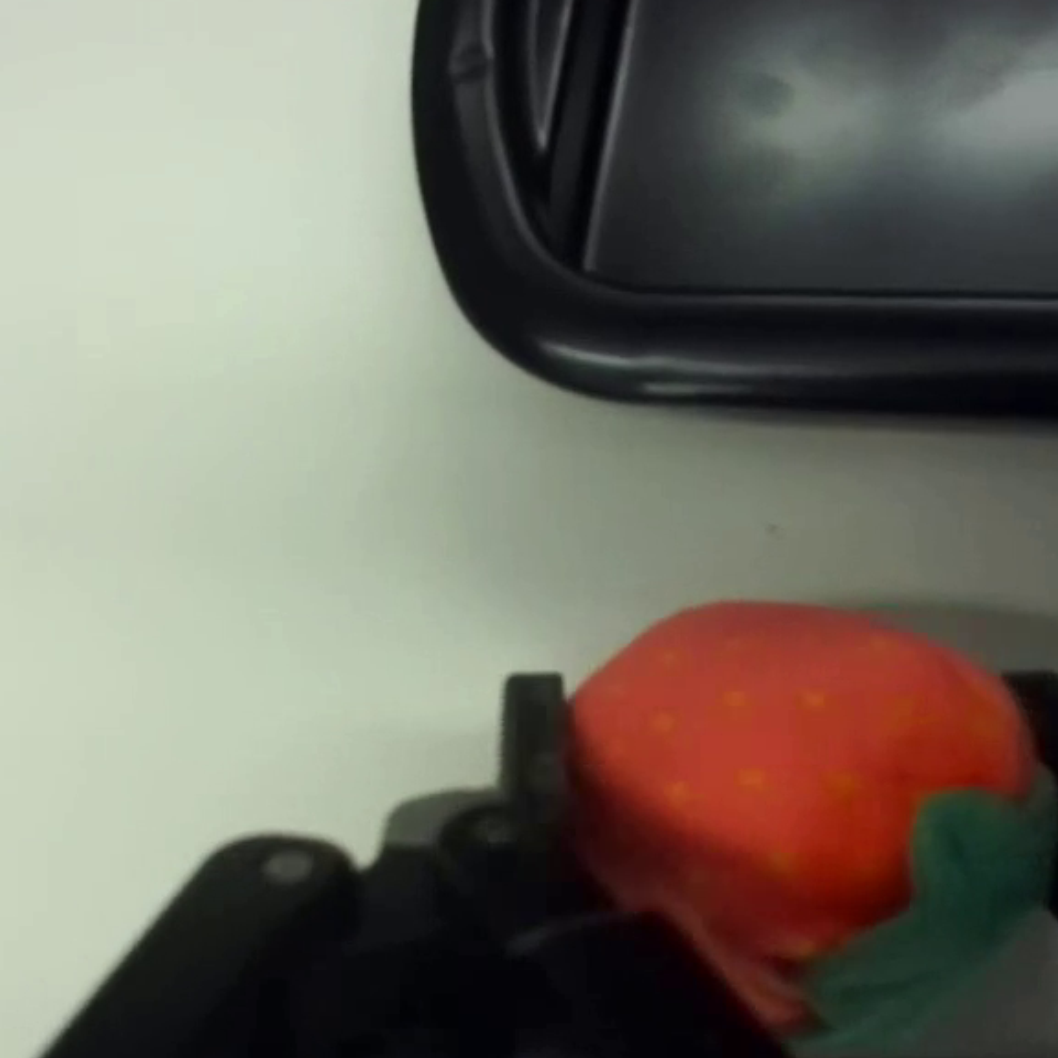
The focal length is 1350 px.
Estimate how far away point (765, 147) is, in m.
0.214
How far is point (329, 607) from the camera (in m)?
0.199
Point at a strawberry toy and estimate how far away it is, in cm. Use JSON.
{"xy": [815, 805], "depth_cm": 12.6}
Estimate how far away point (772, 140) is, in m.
0.214
